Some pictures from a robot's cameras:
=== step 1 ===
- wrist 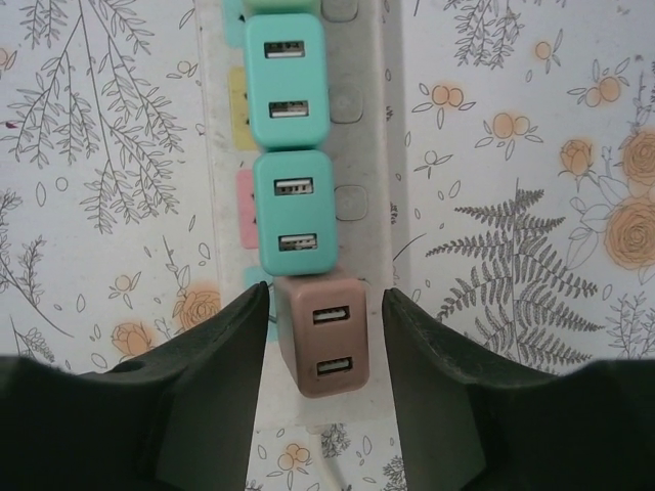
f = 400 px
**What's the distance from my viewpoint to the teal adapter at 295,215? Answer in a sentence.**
The camera is separated from the teal adapter at 295,215 by 12.8 centimetres.

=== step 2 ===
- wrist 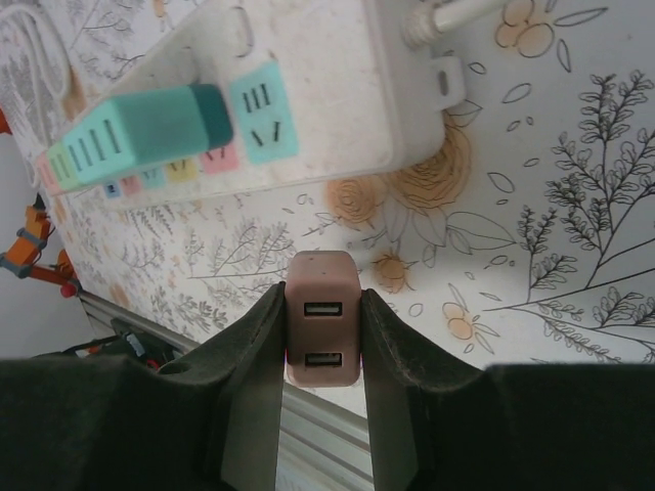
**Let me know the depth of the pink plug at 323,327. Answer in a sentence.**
The camera sees the pink plug at 323,327 at a depth of 13.1 centimetres.

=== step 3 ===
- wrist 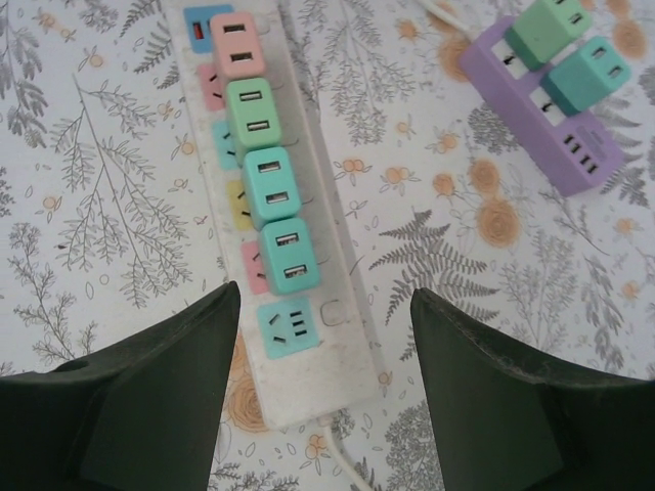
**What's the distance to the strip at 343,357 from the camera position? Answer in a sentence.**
The strip at 343,357 lies at roughly 26.3 centimetres from the camera.

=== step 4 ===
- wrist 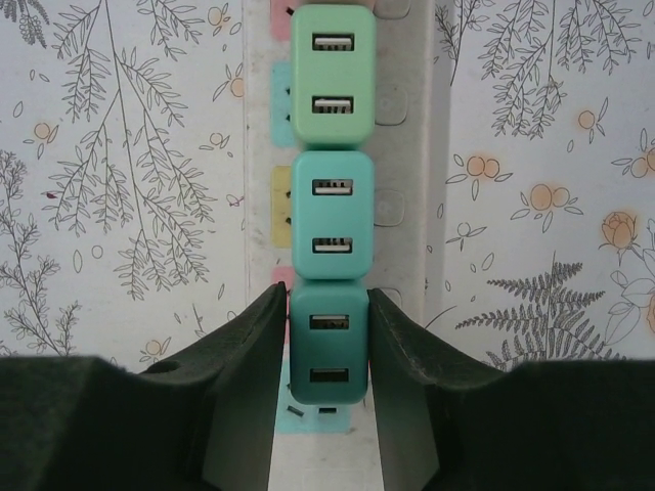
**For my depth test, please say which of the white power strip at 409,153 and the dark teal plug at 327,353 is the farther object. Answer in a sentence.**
Checking the white power strip at 409,153 against the dark teal plug at 327,353, the farther from the camera turns out to be the white power strip.

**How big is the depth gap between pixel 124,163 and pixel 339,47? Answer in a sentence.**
Along the optical axis, pixel 124,163 is offset behind pixel 339,47 by 7.7 centimetres.

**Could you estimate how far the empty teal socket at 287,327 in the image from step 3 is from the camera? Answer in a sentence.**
The distance from the camera to the empty teal socket at 287,327 in the image from step 3 is 25.8 centimetres.

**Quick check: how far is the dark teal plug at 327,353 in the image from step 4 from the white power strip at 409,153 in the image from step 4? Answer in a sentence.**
The 3D distance between the dark teal plug at 327,353 in the image from step 4 and the white power strip at 409,153 in the image from step 4 comes to 8.8 centimetres.

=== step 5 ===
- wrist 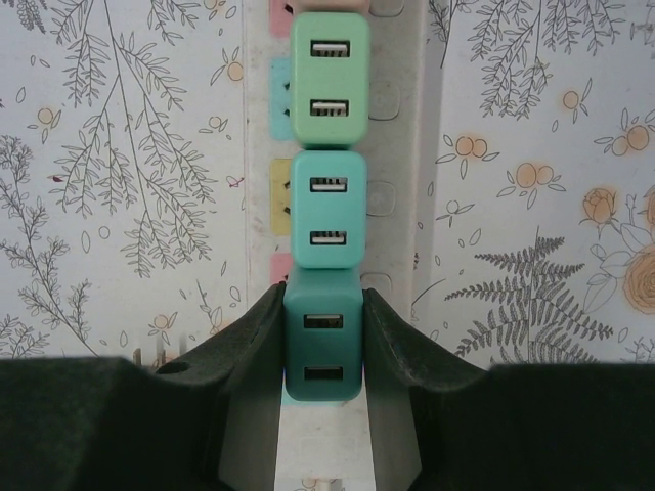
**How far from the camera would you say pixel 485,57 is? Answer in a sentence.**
The camera sees pixel 485,57 at a depth of 19.9 centimetres.

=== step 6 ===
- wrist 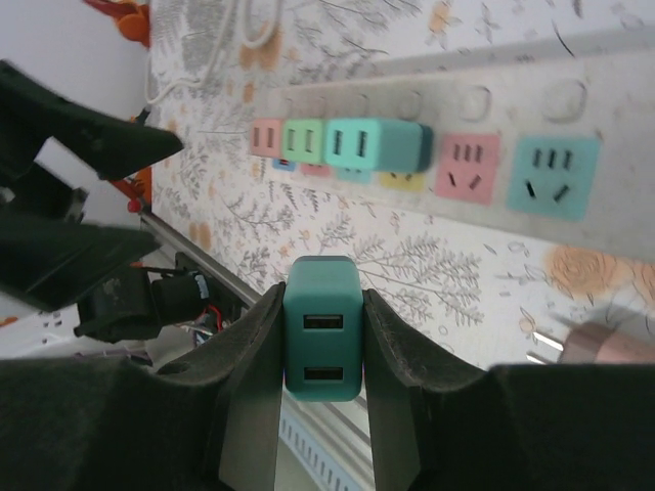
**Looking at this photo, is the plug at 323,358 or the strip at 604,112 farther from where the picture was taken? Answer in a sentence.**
Of the plug at 323,358 and the strip at 604,112, the more distant from the viewpoint is the strip.

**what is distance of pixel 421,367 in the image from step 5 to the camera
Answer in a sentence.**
Relative to the camera, pixel 421,367 in the image from step 5 sits at a depth of 7.6 centimetres.

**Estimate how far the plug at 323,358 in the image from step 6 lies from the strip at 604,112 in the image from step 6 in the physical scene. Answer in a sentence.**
A straight line from the strip at 604,112 in the image from step 6 to the plug at 323,358 in the image from step 6 would be 14.5 centimetres long.

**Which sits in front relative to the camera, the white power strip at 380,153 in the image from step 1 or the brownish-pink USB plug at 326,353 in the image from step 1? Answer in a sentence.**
The white power strip at 380,153 in the image from step 1 and the brownish-pink USB plug at 326,353 in the image from step 1 differ in depth, and the closer of them is the brownish-pink USB plug.

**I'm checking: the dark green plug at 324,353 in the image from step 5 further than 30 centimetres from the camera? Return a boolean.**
false

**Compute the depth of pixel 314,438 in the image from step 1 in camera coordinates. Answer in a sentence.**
The z-distance from the camera to pixel 314,438 in the image from step 1 is 21.8 centimetres.

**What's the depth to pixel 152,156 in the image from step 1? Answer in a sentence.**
Relative to the camera, pixel 152,156 in the image from step 1 sits at a depth of 19.6 centimetres.

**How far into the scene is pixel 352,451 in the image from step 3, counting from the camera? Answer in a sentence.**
The camera sees pixel 352,451 in the image from step 3 at a depth of 28.6 centimetres.

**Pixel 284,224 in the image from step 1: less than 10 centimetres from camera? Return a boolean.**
false

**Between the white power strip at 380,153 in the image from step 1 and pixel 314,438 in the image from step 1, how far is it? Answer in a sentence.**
Between pixel 314,438 in the image from step 1 and the white power strip at 380,153 in the image from step 1, the distance is 15.5 centimetres.

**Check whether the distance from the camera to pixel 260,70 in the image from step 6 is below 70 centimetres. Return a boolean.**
true

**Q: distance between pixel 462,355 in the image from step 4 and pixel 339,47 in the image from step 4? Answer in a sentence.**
Between pixel 462,355 in the image from step 4 and pixel 339,47 in the image from step 4, the distance is 9.1 centimetres.

